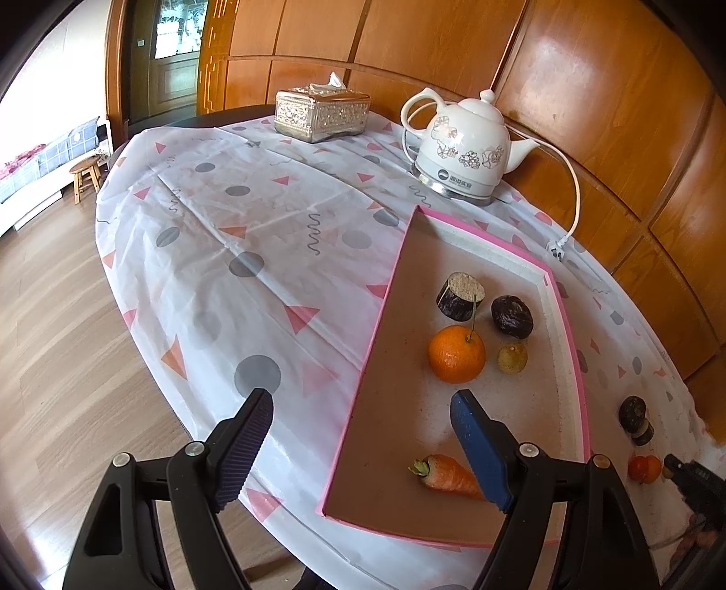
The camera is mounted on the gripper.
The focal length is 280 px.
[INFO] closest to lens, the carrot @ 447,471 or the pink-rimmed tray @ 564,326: The carrot.
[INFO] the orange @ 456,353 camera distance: 6.7 inches.
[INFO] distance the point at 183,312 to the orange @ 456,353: 7.9 inches.
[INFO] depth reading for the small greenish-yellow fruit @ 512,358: 7.5 inches.
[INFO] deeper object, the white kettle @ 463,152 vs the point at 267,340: The white kettle @ 463,152.
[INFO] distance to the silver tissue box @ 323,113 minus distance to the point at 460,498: 10.5 inches.
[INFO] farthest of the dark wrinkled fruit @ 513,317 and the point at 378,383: The dark wrinkled fruit @ 513,317.
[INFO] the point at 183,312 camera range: 7.2 inches.
